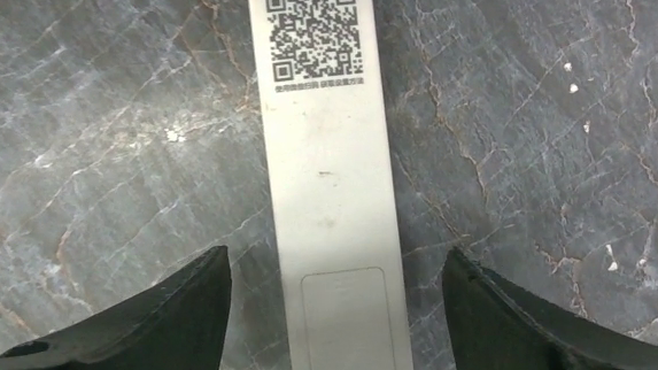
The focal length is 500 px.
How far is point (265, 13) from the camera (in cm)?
13.8
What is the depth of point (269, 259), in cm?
16.3
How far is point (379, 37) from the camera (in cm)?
16.1
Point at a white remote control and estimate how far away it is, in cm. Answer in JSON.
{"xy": [312, 14], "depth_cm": 13.9}
